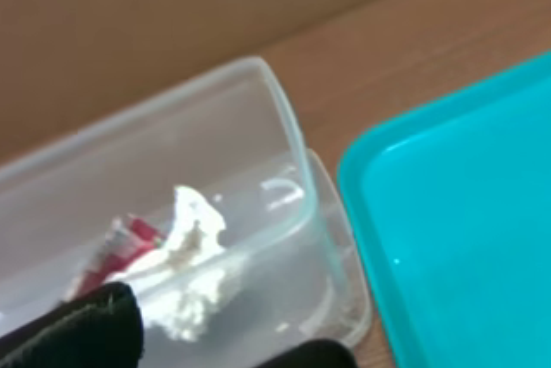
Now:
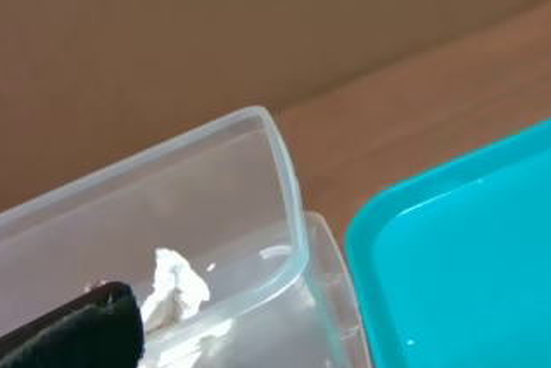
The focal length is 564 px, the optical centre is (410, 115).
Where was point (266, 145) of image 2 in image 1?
[268, 95]
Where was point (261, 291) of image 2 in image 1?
[282, 226]
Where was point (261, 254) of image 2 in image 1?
[263, 186]
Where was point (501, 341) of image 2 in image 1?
[472, 259]
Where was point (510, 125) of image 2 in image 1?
[483, 68]
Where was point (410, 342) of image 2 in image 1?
[396, 261]
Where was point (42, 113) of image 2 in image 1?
[36, 51]
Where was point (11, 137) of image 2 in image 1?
[7, 74]
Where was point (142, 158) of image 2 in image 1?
[153, 104]
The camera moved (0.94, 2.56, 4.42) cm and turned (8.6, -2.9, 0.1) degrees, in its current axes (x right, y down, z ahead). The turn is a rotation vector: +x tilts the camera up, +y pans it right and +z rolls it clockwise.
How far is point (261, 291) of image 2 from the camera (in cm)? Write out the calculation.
Same point in image 1: (282, 226)
Lens distortion: small
Corrected for the turn = (282, 226) rotated by (-8.6, 2.9, -0.1) degrees = (307, 316)
Parallax in x = 307 − 261 = 46 px
Pixels from centre = 307 − 410 = -103 px
Depth = (focal length × move right − pixels from centre × move ahead) ÷ parallax = (564 × 0.94 − (-103) × 4.42) ÷ 46 = (530.16 − (-455.26)) ÷ 46 = 985.42 ÷ 46 = 21.4 cm
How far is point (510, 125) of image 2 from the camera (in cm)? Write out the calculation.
Same point in image 1: (483, 68)
Lens distortion: small
Corrected for the turn = (483, 68) rotated by (-8.6, 2.9, -0.1) degrees = (512, 153)
Parallax in y = 153 − 125 = 28 px
Pixels from centre = 153 − 115 = 38 px
Depth = (focal length × move down − pixels from centre × move ahead) ÷ parallax = (564 × 2.56 − 38 × 4.42) ÷ 28 = (1443.84 − 167.96) ÷ 28 = 1275.88 ÷ 28 = 45.6 cm
